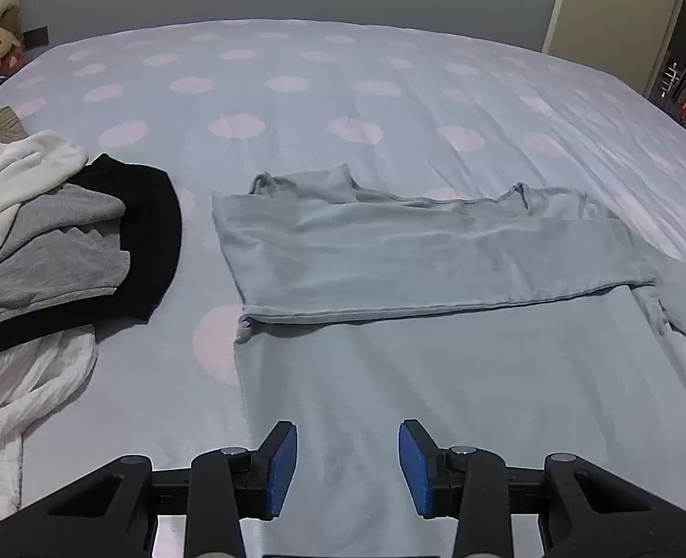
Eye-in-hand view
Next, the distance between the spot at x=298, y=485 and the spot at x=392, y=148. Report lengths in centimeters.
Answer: 42.2 cm
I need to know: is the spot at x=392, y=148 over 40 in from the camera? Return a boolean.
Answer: false
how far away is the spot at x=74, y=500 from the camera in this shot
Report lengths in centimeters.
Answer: 7.0 cm
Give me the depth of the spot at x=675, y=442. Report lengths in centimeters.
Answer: 27.9 cm
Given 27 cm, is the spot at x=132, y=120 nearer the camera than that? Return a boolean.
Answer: false
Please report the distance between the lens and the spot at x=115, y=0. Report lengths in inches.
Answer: 57.5 in
